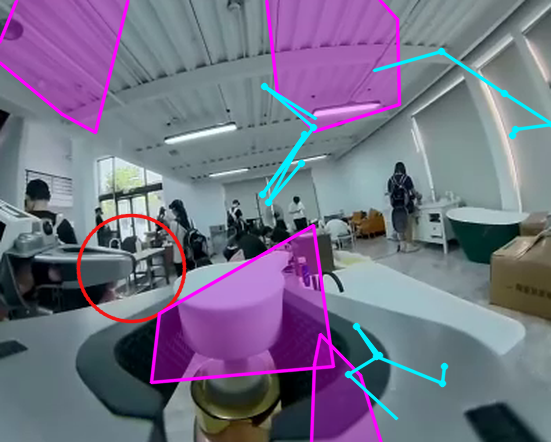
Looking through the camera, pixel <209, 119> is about 310 centimeters away.
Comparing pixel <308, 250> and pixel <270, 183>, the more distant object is pixel <270, 183>.
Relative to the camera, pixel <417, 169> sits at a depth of 405 centimeters.
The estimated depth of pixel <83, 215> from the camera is 208 centimeters.
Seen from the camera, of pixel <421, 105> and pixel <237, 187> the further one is pixel <237, 187>.
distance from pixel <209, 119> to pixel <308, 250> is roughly 263 centimeters
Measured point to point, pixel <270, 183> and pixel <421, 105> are 418 centimeters apart.
